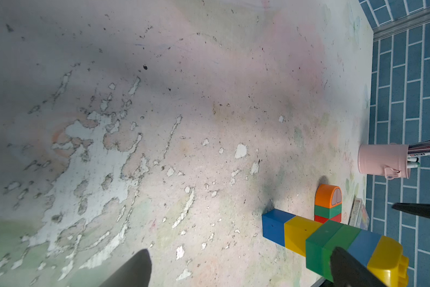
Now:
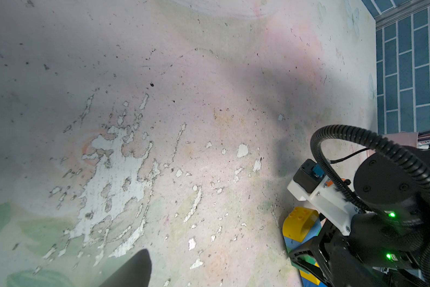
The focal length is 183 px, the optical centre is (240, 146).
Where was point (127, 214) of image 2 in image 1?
[106, 218]
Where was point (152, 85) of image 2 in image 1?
[145, 67]
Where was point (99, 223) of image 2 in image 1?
[69, 227]
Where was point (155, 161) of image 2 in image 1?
[143, 156]
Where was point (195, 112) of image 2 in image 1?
[193, 104]
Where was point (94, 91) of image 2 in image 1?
[73, 66]
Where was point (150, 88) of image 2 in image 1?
[143, 71]
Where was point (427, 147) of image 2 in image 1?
[415, 160]
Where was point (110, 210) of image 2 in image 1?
[84, 212]
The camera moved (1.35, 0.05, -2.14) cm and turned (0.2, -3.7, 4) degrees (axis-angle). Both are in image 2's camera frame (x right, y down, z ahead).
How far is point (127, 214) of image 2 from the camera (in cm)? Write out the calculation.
Match in image 1: (106, 218)
Lens distortion: small, but non-square pixels can throw off triangulation
Estimated depth ≈ 17.2 cm
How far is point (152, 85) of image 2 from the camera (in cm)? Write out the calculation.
Match in image 1: (145, 67)
Lens distortion: small, but non-square pixels can throw off triangulation
Estimated depth ≈ 18.8 cm
